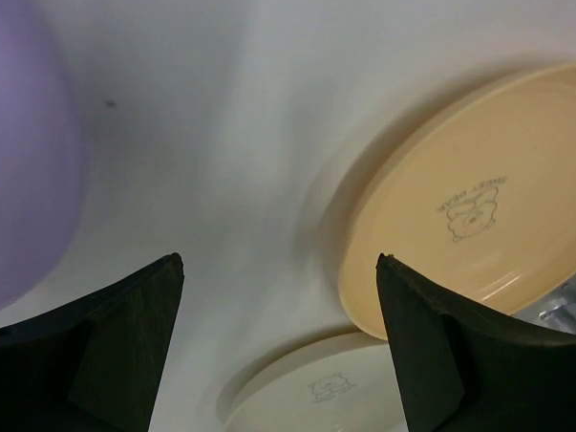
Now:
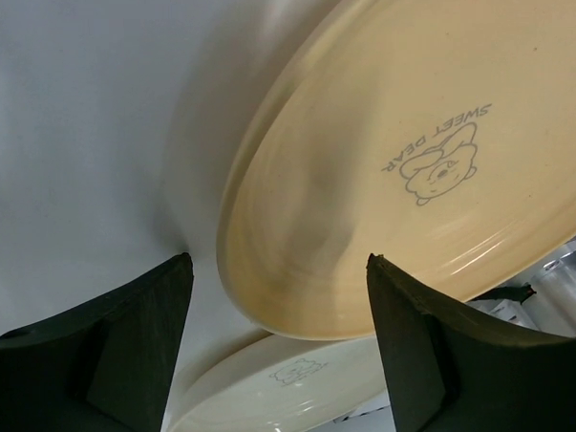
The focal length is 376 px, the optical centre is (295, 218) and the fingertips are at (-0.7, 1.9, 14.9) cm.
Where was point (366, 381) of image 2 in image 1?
[390, 408]
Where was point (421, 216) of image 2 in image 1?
[455, 251]
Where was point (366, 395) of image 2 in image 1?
[390, 421]
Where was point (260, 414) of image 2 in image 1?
[295, 430]
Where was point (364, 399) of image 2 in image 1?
[389, 426]
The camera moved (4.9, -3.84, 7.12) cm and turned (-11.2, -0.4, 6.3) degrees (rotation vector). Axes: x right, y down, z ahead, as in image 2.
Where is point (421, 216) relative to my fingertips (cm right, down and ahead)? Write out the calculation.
In image 1: (455, 251)
Lens distortion: small
With the camera's turn undone = (455, 251) rotated by (11.2, 0.4, -6.3) degrees = (458, 159)
Shift in y = 159 − 216 = -57 px
Pixels from centre = 159 − 218 = -59 px
Depth = (focal length × move down − pixels from centre × move ahead) / shift = (376 × (-3.84) − (-59) × 7.12) / (-57) = (-1443.84 − (-420.08)) / (-57) = -1023.76 / (-57) = 18.0 cm
Right of the camera = (x − centre x) × depth / focal length = (421 − 295) × 18.0 / 376 = 6.0 cm
Down from the camera = (y − centre y) × depth / focal length = (216 − 218) × 18.0 / 376 = -0.1 cm
Offset = (right, down, depth) − fingertips = (6.0, -0.1, 18.0) − (-0.7, 1.9, 14.9) = (6.7, -2.0, 3.1) cm
Between the fingers? no
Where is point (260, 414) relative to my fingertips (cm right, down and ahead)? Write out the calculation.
In image 1: (295, 430)
Lens distortion: small
With the camera's turn undone = (295, 430) rotated by (11.2, 0.4, -6.3) degrees = (315, 341)
Shift in y = 341 − 414 = -73 px
Pixels from centre = 341 − 218 = 123 px
Depth = (focal length × move down − pixels from centre × move ahead) / shift = (376 × (-3.84) − 123 × 7.12) / (-73) = (-1443.84 − 875.76) / (-73) = -2319.6 / (-73) = 31.8 cm
Right of the camera = (x − centre x) × depth / focal length = (260 − 295) × 31.8 / 376 = -3.0 cm
Down from the camera = (y − centre y) × depth / focal length = (414 − 218) × 31.8 / 376 = 16.6 cm
Offset = (right, down, depth) − fingertips = (-3.0, 16.6, 31.8) − (-0.7, 1.9, 14.9) = (-2.3, 14.7, 16.9) cm
Between the fingers? no
